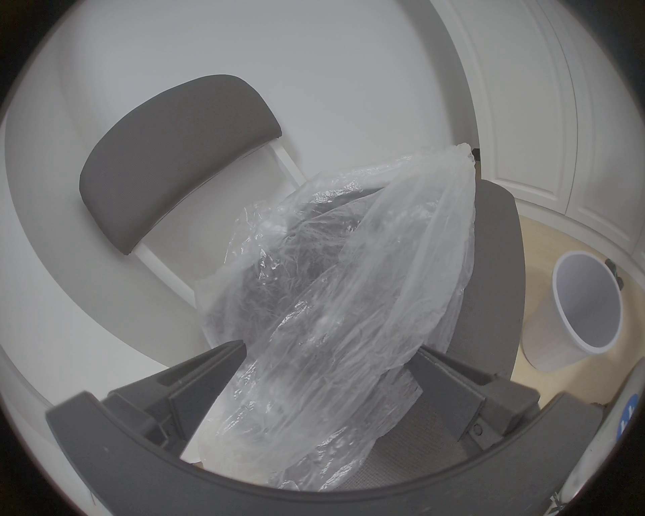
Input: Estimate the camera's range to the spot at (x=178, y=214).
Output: 0.308 meters.
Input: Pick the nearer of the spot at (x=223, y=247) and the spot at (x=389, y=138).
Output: The spot at (x=223, y=247).
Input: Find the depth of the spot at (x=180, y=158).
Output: 0.206 meters.
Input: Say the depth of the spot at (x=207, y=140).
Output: 0.226 meters.
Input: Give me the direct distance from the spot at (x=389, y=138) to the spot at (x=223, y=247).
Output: 0.625 meters.
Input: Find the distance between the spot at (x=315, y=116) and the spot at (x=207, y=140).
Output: 0.290 meters.
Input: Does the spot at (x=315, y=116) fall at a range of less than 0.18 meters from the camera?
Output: Nope.
